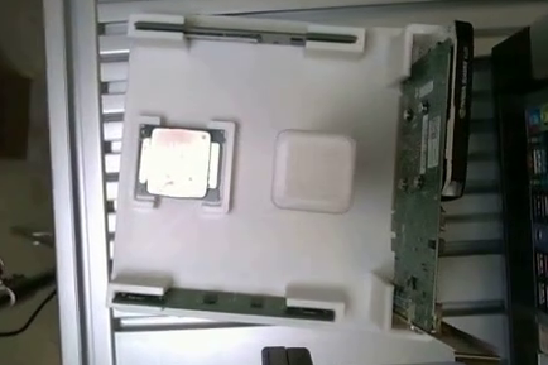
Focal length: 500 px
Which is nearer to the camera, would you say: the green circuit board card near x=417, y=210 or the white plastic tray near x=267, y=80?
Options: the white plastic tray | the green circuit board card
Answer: the green circuit board card
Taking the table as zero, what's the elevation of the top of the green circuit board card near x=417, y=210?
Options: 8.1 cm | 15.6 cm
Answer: 8.1 cm
